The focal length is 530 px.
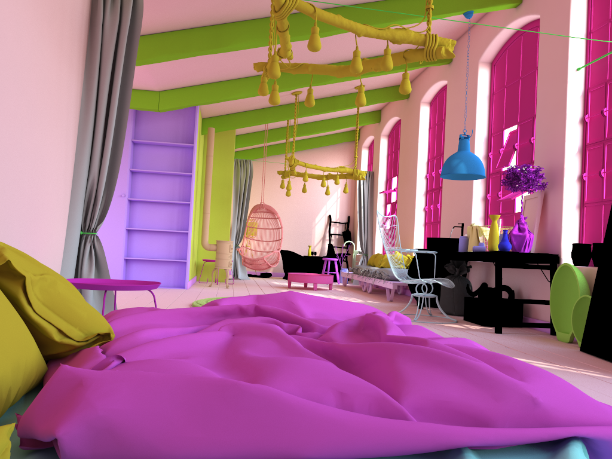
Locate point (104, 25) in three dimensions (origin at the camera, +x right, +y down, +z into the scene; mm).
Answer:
(-1531, -1600, 4034)

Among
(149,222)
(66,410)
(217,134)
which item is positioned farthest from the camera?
(217,134)

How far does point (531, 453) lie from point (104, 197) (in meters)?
3.55

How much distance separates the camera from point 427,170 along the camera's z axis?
9767 mm

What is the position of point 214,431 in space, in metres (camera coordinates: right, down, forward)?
(-0.19, 0.40, 1.10)

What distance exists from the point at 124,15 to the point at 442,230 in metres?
5.85

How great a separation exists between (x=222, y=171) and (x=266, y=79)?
6046mm

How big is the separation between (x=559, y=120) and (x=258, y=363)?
519cm

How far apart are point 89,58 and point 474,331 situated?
4224 mm

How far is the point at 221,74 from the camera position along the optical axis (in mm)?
7574

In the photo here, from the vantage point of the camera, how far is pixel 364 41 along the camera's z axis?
744 cm

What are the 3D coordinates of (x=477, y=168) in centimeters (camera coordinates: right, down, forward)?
(198, -77, 609)

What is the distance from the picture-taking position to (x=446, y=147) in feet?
27.8

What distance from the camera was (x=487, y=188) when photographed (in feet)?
24.3

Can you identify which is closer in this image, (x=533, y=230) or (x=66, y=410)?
(x=66, y=410)

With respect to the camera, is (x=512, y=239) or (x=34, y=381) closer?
(x=34, y=381)

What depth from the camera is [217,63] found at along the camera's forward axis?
23.2 feet

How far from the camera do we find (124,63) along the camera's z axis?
414 cm

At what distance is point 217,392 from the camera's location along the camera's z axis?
1138 millimetres

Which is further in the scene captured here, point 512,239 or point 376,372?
point 512,239

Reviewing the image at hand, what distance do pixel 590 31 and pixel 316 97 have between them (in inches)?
210

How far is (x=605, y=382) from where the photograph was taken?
129 inches

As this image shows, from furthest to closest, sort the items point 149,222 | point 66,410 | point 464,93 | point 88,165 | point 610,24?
point 149,222, point 464,93, point 610,24, point 88,165, point 66,410
